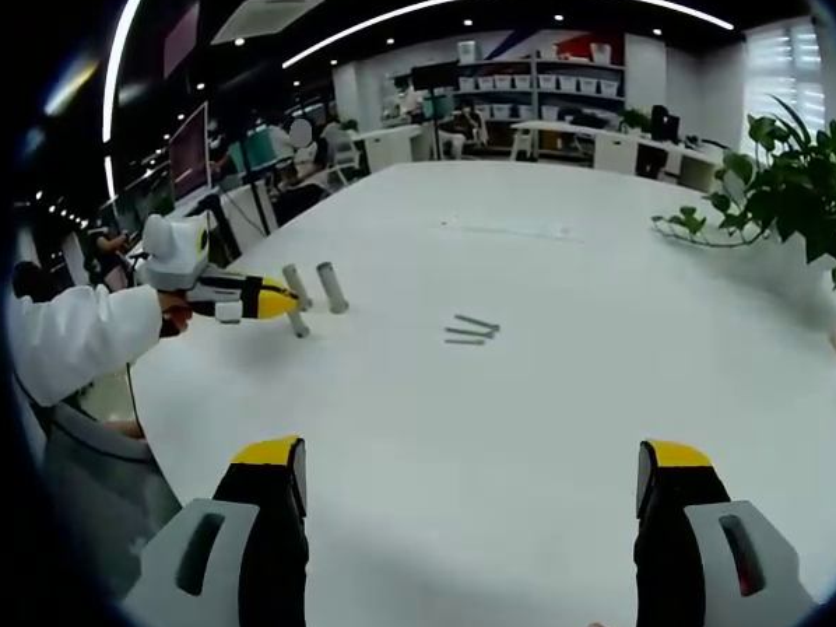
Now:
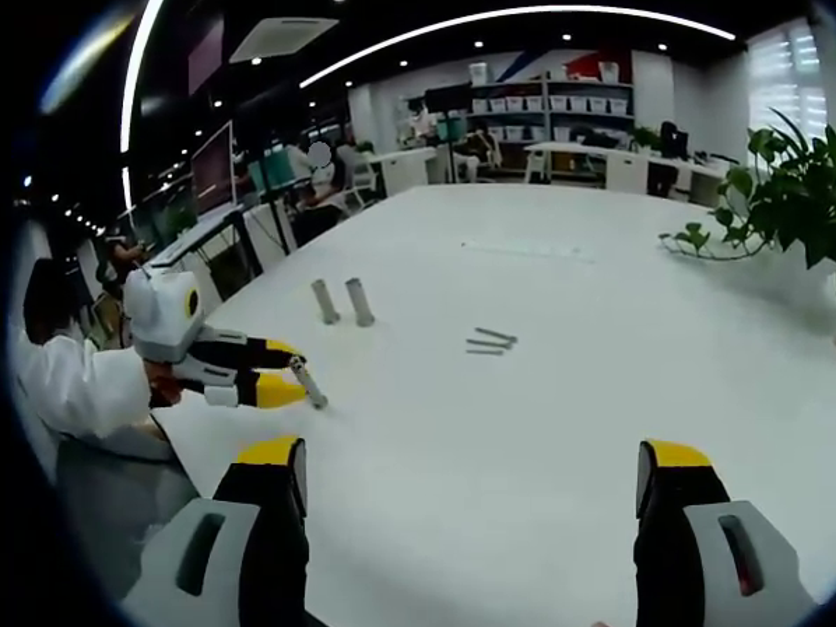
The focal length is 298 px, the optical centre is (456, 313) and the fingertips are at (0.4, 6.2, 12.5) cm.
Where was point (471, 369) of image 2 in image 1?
[452, 359]
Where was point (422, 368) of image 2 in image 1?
[399, 360]
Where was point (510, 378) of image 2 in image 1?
[494, 369]
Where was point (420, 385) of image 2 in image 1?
[396, 378]
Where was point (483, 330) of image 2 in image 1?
[463, 318]
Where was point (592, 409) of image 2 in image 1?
[581, 405]
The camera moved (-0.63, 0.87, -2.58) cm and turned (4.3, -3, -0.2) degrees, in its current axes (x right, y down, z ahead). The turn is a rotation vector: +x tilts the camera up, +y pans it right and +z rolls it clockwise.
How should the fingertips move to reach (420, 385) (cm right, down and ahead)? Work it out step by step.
In image 1: (396, 378)
Lens distortion: small
Without the rotation = (396, 378) rotated by (-4.3, 3, 0.2) degrees = (411, 401)
Parallax in y = 401 - 385 = 16 px
Pixels from centre = 401 - 313 = 88 px
Depth = (focal length * move down - pixels from centre * move ahead) / parallax = (298 * 0.87 - 88 * (-2.58)) / 16 = (259.26 - (-227.04)) / 16 = 486.3 / 16 = 30.4 cm
Right of the camera ~ -3.8 cm
Down from the camera ~ 7.5 cm
From the fingertips = (right, down, depth) - fingertips = (-3.8, 7.5, 30.4) - (0.4, 6.2, 12.5) = (-4.2, 1.3, 17.9) cm
Is that point where the fingertips would close? no
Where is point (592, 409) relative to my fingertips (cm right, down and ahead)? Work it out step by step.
In image 1: (581, 405)
Lens distortion: large, but it mostly cancels out here
Without the rotation = (581, 405) rotated by (-4.3, 3, 0.2) degrees = (603, 433)
Parallax in y = 433 - 409 = 24 px
Pixels from centre = 433 - 313 = 120 px
Depth = (focal length * move down - pixels from centre * move ahead) / parallax = (298 * 0.87 - 120 * (-2.58)) / 24 = (259.26 - (-309.6)) / 24 = 568.86 / 24 = 23.7 cm
Right of the camera ~ 12.1 cm
Down from the camera ~ 8.5 cm
From the fingertips = (right, down, depth) - fingertips = (12.1, 8.5, 23.7) - (0.4, 6.2, 12.5) = (11.7, 2.3, 11.2) cm
Is that point where the fingertips would close? no
